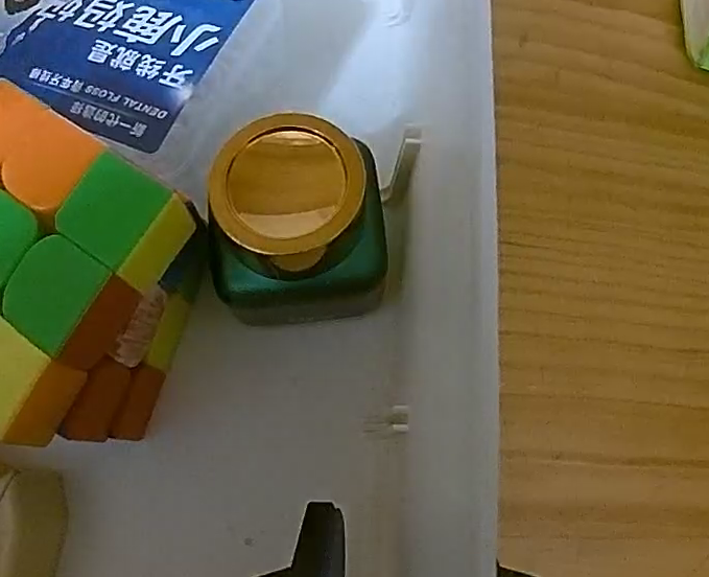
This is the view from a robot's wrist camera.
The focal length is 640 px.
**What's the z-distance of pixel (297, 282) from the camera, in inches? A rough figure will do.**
6 inches or so.

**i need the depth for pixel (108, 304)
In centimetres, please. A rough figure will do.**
The depth is 12 centimetres.

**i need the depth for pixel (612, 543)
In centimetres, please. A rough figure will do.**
I'd say 16 centimetres.

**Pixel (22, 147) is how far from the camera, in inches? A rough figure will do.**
5 inches or so.

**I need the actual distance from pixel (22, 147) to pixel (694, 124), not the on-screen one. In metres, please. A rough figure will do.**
Somewhere around 0.20 metres.

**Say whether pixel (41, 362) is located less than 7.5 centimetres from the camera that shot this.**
no

